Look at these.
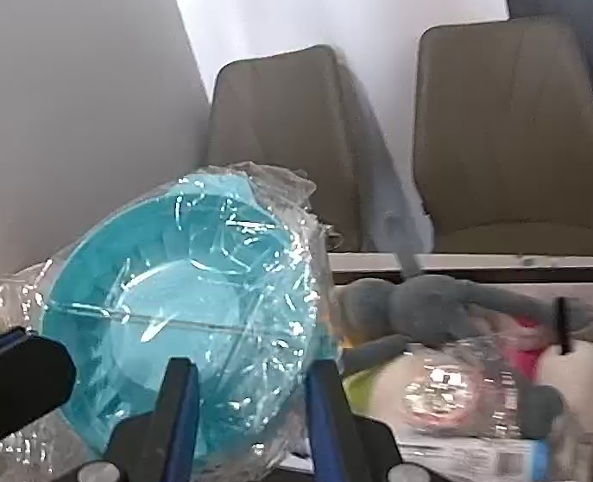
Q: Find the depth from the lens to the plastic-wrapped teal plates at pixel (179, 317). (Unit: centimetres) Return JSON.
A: {"estimate_cm": 13.3}
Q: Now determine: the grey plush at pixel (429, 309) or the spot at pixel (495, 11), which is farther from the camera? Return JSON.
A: {"estimate": "spot at pixel (495, 11)"}
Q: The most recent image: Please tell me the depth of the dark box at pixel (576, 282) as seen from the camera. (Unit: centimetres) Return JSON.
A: {"estimate_cm": 37.1}
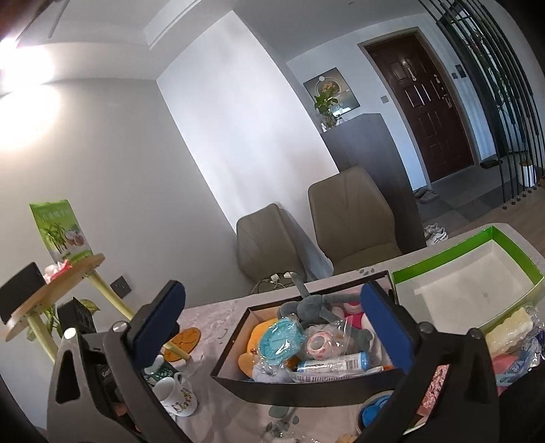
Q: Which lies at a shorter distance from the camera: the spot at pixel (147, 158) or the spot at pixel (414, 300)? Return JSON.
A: {"estimate": "spot at pixel (414, 300)"}
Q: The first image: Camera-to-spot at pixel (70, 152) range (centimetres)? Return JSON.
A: {"estimate_cm": 108.0}
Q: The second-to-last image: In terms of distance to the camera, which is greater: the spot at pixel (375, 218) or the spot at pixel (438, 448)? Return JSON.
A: {"estimate": "spot at pixel (375, 218)"}
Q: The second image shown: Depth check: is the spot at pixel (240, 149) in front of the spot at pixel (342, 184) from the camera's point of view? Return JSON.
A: {"estimate": false}
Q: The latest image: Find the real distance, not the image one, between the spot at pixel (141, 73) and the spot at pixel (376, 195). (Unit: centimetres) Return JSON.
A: {"estimate_cm": 188.6}
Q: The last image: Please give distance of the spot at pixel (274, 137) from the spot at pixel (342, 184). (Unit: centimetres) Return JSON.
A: {"estimate_cm": 50.2}
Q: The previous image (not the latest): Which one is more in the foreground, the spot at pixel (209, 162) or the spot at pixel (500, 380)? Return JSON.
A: {"estimate": "spot at pixel (500, 380)"}
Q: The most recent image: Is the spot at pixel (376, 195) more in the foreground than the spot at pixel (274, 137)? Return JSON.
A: {"estimate": true}
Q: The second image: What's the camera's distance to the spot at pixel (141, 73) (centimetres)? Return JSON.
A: {"estimate_cm": 107.6}
